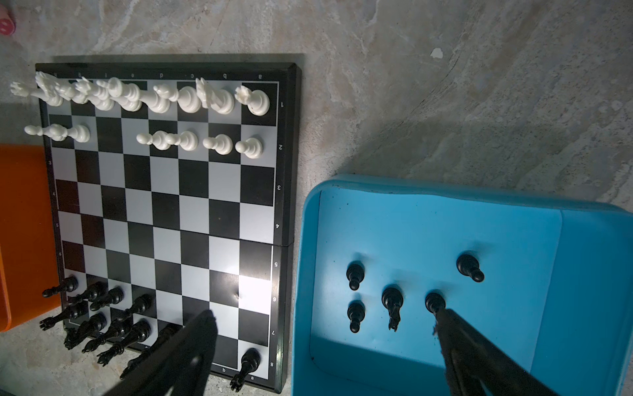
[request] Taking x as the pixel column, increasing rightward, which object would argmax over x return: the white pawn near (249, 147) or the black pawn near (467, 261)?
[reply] the black pawn
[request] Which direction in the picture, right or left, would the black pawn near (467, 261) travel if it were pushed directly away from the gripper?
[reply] right
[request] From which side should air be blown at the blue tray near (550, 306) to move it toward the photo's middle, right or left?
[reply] right
